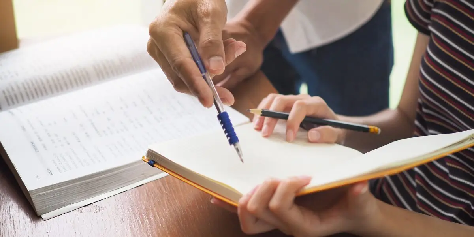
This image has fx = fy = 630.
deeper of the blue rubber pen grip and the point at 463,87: point at 463,87
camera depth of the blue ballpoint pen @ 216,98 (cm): 57.2
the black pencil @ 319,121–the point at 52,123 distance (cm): 28.0
